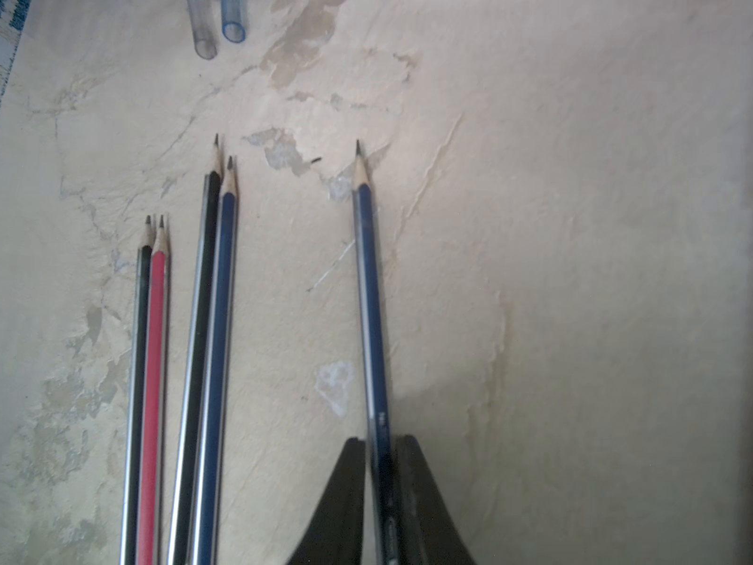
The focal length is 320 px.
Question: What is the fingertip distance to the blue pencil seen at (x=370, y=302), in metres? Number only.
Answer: 0.045

